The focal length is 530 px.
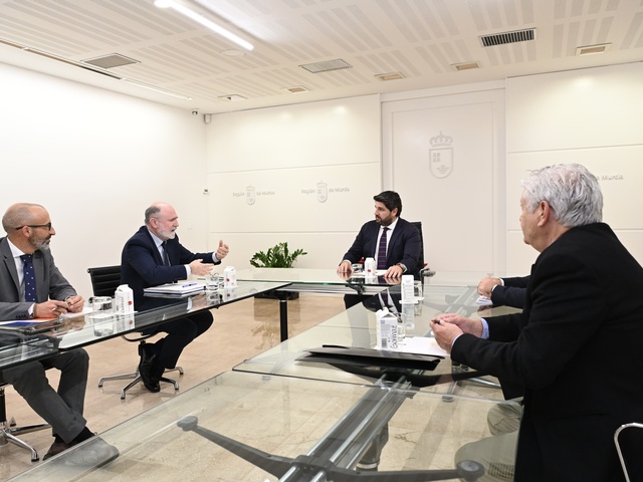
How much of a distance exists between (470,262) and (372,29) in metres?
3.88

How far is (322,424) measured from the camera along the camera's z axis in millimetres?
1343

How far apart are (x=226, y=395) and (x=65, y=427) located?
4.42 ft

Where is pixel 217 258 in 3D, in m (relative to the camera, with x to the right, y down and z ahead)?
(-0.86, 0.15, 4.36)

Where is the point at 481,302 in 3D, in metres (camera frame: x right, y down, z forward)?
(0.85, 0.33, 2.80)

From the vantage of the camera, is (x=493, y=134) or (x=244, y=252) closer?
(x=493, y=134)

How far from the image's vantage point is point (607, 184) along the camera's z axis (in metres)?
6.90

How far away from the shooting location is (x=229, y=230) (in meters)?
9.30

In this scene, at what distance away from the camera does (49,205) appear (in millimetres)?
6585

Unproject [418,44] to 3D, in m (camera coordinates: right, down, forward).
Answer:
(1.05, -2.12, 5.72)

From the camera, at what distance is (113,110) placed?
752 centimetres

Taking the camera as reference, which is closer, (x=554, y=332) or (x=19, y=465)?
(x=554, y=332)

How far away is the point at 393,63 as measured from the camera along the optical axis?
644 centimetres

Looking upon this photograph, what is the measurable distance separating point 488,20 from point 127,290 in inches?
165

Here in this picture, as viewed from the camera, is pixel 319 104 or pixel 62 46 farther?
pixel 319 104

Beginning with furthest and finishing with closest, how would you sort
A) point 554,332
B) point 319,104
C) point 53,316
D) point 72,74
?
point 319,104
point 72,74
point 53,316
point 554,332

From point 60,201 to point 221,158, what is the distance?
317 cm

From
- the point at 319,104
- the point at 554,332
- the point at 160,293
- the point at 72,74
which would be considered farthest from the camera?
the point at 319,104

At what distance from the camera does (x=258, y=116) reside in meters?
8.91

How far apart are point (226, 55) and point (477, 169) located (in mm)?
3892

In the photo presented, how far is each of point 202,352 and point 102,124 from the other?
409cm

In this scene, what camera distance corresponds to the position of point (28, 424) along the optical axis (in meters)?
3.31

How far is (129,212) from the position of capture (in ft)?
25.5
